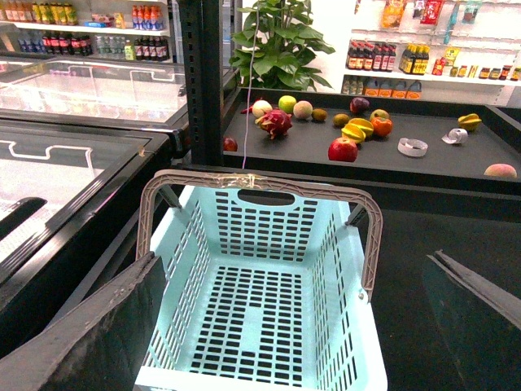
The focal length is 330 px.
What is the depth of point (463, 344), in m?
0.083
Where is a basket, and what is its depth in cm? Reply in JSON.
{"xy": [266, 309], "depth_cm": 60.1}
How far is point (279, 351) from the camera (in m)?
0.537
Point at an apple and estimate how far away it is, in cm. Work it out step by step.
Pixel: (343, 150)
Endpoints: (329, 147), (357, 151)
Apparent size = √((357 − 329)² + (151 − 147)²) = 28 px
Physical size ≈ 9.4 cm
Distance = focal length × physical size / apparent size = 330 × 9.4 / 28 = 110.8 cm
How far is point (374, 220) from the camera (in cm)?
37.9
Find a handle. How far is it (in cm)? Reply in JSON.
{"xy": [165, 178], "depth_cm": 39.4}
